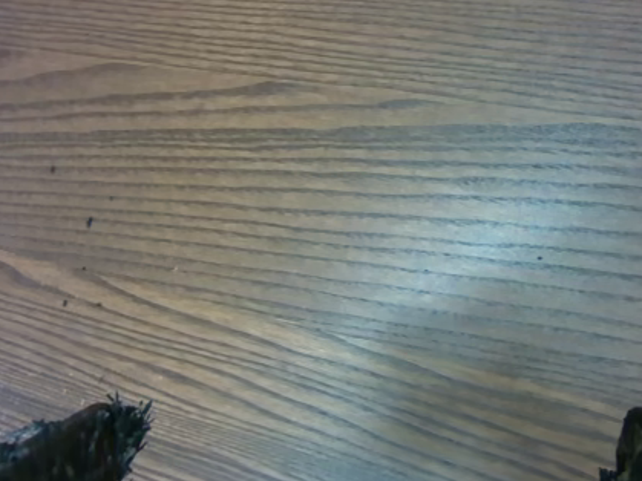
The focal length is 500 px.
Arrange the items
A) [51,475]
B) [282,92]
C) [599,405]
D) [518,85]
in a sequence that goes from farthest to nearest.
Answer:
[282,92] > [518,85] > [599,405] > [51,475]

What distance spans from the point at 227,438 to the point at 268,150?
14.5cm

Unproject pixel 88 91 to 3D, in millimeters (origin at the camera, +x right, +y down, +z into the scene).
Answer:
(-132, -86, 303)

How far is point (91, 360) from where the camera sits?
0.28 m

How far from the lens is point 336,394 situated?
0.23 meters

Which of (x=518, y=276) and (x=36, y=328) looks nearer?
(x=518, y=276)

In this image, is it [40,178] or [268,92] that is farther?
[40,178]

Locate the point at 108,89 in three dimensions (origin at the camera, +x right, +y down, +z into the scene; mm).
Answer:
(-120, -86, 299)

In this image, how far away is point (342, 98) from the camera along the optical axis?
252mm

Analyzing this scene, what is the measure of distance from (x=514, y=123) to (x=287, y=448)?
187 mm

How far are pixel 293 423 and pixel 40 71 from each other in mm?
254

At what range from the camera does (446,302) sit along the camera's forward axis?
0.22m

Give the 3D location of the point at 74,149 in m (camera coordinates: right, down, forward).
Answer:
(-0.139, -0.052, 0.301)

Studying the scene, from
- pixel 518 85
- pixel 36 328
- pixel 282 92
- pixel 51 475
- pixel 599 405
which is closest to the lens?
pixel 51 475

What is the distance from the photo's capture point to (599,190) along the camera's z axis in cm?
20.7

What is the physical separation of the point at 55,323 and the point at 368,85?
21.3 centimetres

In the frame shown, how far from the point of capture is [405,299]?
0.23 m

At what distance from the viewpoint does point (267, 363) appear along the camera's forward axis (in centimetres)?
24.7

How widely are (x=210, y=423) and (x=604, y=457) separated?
0.18 metres

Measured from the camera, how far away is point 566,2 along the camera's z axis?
0.726 ft

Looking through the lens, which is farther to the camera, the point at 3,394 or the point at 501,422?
the point at 3,394

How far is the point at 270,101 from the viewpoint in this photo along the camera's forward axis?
0.27 m

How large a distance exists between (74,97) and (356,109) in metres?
0.17
